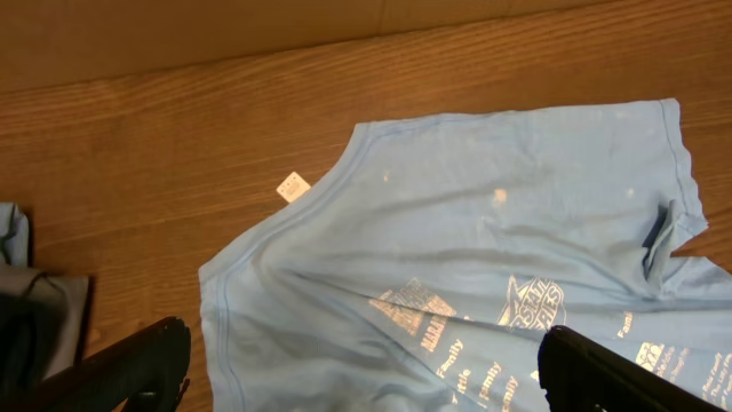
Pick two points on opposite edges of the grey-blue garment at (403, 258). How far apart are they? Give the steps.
True span ≈ 44.5 cm
Endpoints: (208, 262), (669, 253)
Span in the image = √((669 − 208)² + (262 − 253)²) = 461 px
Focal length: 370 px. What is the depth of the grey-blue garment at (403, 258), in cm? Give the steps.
Distance = focal length × true span ÷ span in the image = 370 × 44.5 ÷ 461 = 35.7 cm
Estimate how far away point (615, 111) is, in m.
0.401
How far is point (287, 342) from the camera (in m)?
0.342
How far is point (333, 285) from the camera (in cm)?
35.3
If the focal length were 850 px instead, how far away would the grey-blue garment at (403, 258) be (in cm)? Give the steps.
Distance = focal length × true span ÷ span in the image = 850 × 44.5 ÷ 461 = 82.0 cm
